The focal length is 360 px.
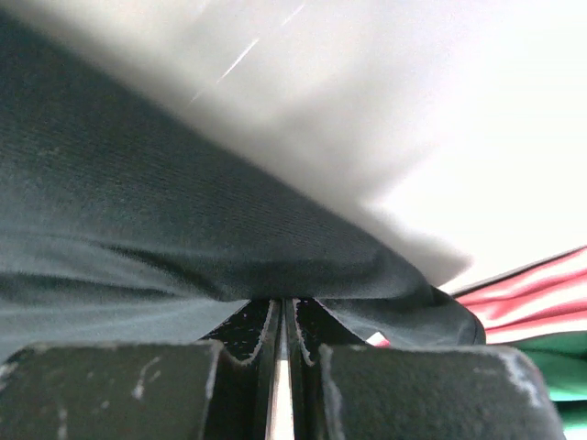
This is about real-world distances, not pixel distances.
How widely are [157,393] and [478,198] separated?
117mm

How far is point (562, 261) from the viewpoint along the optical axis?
18.0cm

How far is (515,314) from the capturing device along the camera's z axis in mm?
197

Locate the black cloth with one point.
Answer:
(184,211)

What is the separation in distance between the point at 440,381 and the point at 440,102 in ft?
0.22

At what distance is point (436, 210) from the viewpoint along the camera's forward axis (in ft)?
0.40

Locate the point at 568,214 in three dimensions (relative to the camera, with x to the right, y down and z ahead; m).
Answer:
(0.108, -0.003, 0.140)

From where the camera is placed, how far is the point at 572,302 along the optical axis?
187 millimetres

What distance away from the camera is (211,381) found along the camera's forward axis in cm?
3.1

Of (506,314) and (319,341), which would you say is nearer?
(319,341)

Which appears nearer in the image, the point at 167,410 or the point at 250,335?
the point at 167,410

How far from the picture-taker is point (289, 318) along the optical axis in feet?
0.30

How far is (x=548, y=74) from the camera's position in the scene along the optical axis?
0.08 meters

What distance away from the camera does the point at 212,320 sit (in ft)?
0.52

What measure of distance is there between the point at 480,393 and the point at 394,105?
0.06 metres

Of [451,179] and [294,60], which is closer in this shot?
[294,60]

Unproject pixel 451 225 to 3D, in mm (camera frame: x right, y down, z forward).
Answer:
(59, 1, 133)

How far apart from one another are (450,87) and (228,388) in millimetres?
74
